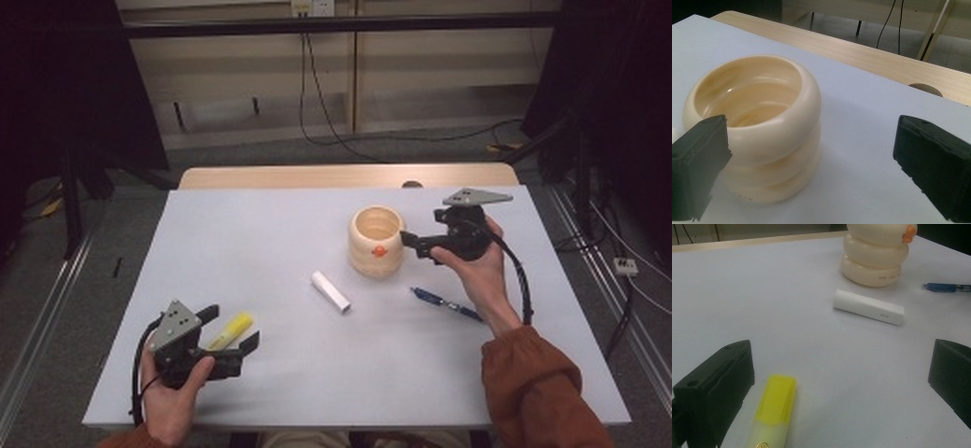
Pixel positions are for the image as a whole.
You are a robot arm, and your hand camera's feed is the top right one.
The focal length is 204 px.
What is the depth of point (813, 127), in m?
0.141
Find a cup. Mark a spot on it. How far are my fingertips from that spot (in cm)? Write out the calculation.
Where the fingertips would meet: at (808, 123), depth: about 11.2 cm
Cup: at (757, 126), depth: about 12.2 cm
Ahead = object depth - fingertip depth = 12.2 - 11.2 = 1.0 cm
Right of the fingertips: about -3.0 cm
Down from the fingertips: about 0.2 cm
Total distance = sqrt(ahead^2 + right^2 + down^2) = sqrt(1.0^2 + (-3.0)^2 + 0.2^2) = 3.2 cm
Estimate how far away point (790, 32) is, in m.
0.455
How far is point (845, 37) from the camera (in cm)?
166.7
